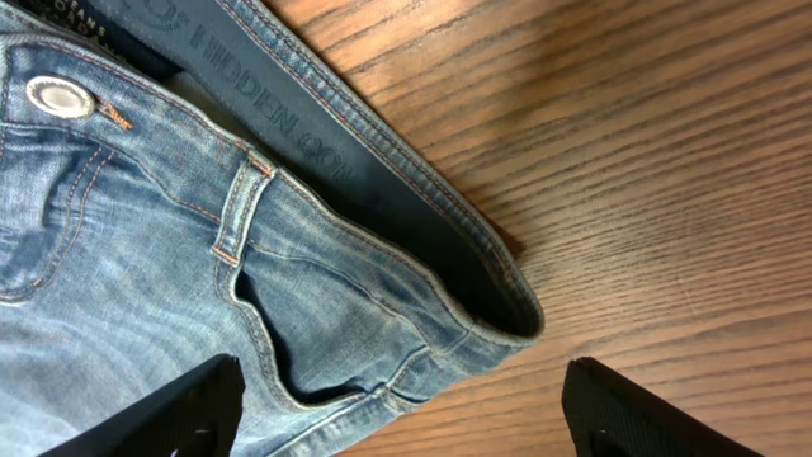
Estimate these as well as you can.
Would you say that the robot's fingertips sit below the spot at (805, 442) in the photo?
Nope.

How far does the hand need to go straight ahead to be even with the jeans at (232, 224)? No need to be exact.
0.08 m.

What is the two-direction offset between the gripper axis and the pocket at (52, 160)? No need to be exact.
Left by 0.14 m, up by 0.03 m.

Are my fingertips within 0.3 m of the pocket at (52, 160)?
Yep.

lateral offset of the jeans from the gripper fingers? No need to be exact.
Left by 0.07 m.

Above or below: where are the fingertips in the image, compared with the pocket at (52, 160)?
Below.

